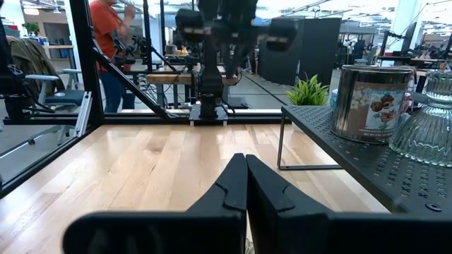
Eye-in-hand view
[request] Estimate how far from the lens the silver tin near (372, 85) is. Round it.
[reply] About 10 inches from the camera.
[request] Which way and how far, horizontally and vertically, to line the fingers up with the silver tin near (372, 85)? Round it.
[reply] Slide 6 inches to the right and 0 inches up.
